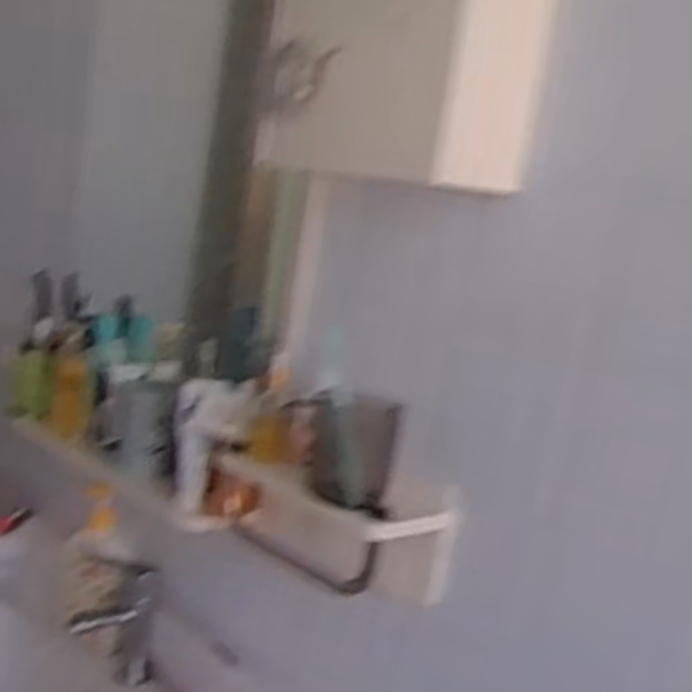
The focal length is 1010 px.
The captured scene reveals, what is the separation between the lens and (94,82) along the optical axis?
1389 millimetres

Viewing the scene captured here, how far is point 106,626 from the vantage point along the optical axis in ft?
4.065

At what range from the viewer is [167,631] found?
1232 mm

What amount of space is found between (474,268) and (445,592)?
1.040ft

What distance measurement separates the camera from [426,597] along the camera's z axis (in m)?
1.020

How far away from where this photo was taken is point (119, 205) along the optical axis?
57.32 inches

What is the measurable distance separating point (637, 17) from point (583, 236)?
0.179 meters

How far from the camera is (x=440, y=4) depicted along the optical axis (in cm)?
87.0

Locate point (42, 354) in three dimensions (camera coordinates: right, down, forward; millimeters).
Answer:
(-421, 11, 1361)

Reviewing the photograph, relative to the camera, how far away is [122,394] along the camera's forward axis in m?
1.221

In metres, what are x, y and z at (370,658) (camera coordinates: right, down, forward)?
(0.024, 0.328, 1.064)

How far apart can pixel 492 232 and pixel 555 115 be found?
11.3 cm

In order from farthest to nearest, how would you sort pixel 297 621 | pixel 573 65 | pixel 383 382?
pixel 297 621 → pixel 383 382 → pixel 573 65

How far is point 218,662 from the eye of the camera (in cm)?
120.7

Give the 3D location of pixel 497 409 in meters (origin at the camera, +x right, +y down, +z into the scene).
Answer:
(0.135, 0.060, 0.959)

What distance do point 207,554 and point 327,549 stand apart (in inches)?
8.92

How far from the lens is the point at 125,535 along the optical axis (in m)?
1.282

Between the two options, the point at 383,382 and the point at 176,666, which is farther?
the point at 176,666

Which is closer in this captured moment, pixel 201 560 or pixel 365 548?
pixel 365 548

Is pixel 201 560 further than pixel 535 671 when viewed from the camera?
Yes

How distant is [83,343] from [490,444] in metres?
0.603

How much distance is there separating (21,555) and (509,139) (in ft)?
3.178

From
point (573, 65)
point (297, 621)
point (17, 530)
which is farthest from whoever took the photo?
point (17, 530)
